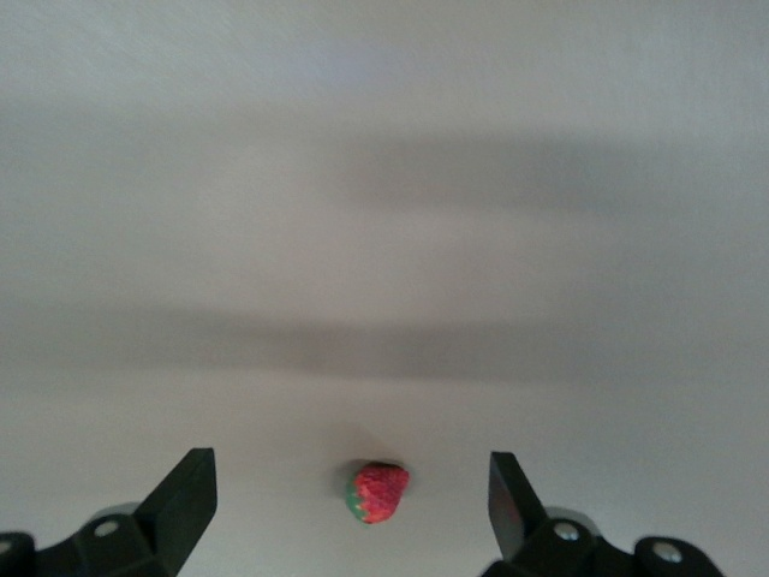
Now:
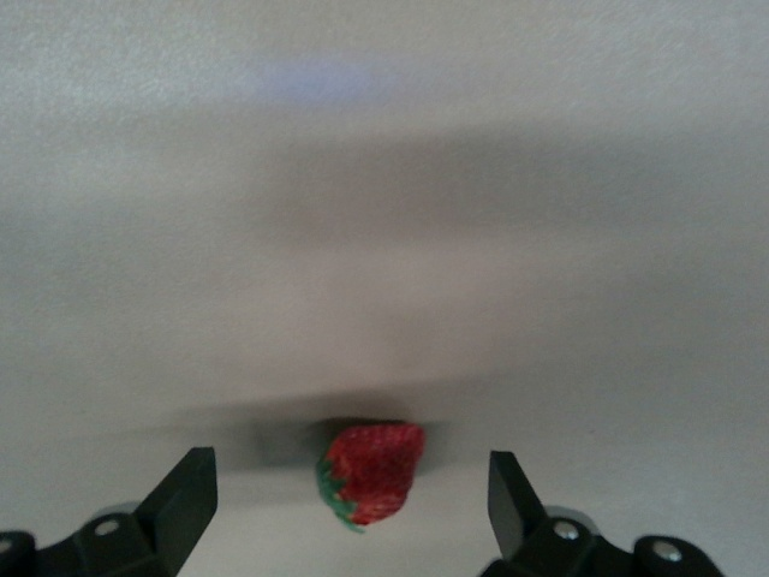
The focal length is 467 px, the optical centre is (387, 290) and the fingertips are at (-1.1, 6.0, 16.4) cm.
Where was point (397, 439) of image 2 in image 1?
[394, 478]
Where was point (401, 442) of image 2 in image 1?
[396, 480]
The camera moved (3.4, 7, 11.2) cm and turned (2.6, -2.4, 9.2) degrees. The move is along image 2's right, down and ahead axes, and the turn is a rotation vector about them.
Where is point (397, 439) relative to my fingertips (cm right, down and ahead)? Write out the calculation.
Match in image 1: (394, 478)
Lens distortion: small
Corrected for the turn = (394, 478) rotated by (-2.6, 2.4, -9.2) degrees = (446, 498)
Shift in y = 498 - 439 = 59 px
Pixels from centre = 498 - 290 = 208 px
Depth = (focal length × move down - pixels from centre × move ahead) / shift = (467 × 7 - 208 × 11.2) / 59 = (3269 - 2329.6) / 59 = 939.4 / 59 = 15.9 cm
Right of the camera = (x - centre x) × depth / focal length = (397 - 387) × 15.9 / 467 = 0.3 cm
Down from the camera = (y - centre y) × depth / focal length = (439 - 290) × 15.9 / 467 = 5.1 cm
From the fingertips = (right, down, depth) - fingertips = (0.3, 5.1, 15.9) - (-1.1, 6.0, 16.4) = (1.4, -0.9, -0.5) cm
Between the fingers? yes
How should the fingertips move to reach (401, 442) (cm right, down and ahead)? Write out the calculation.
Match in image 1: (396, 480)
Lens distortion: small
Corrected for the turn = (396, 480) rotated by (-2.6, 2.4, -9.2) degrees = (449, 500)
Shift in y = 500 - 442 = 58 px
Pixels from centre = 500 - 290 = 210 px
Depth = (focal length × move down - pixels from centre × move ahead) / shift = (467 × 7 - 210 × 11.2) / 58 = (3269 - 2352) / 58 = 917 / 58 = 15.8 cm
Right of the camera = (x - centre x) × depth / focal length = (401 - 387) × 15.8 / 467 = 0.5 cm
Down from the camera = (y - centre y) × depth / focal length = (442 - 290) × 15.8 / 467 = 5.1 cm
From the fingertips = (right, down, depth) - fingertips = (0.5, 5.1, 15.8) - (-1.1, 6.0, 16.4) = (1.6, -0.9, -0.6) cm
Between the fingers? yes
